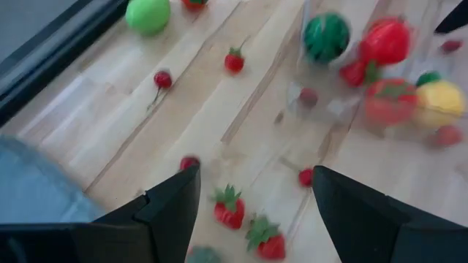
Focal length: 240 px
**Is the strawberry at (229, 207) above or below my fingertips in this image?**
Below.

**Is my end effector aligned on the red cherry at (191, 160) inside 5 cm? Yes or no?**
No.

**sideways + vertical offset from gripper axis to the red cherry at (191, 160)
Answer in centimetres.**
Left: 6 cm, down: 6 cm.

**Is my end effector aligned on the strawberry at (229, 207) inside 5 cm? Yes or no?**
No.

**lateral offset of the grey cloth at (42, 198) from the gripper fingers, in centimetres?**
Left: 21 cm.

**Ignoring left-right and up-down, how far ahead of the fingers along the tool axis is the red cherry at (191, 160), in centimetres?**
Around 14 cm.

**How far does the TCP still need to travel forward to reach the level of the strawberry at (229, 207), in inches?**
Around 4 in.

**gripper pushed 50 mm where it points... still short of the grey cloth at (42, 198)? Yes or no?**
Yes.

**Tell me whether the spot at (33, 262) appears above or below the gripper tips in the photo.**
Below.

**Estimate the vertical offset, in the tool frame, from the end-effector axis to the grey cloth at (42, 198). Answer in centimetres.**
Down: 9 cm.

